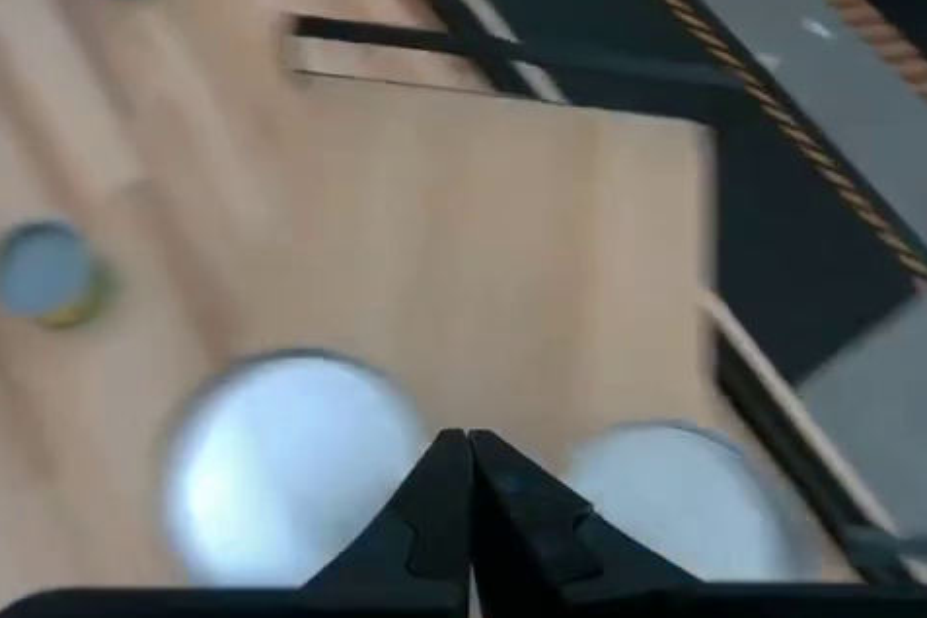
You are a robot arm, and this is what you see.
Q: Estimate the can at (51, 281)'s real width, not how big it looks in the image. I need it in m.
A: about 0.061 m
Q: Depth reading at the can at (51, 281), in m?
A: about 0.398 m
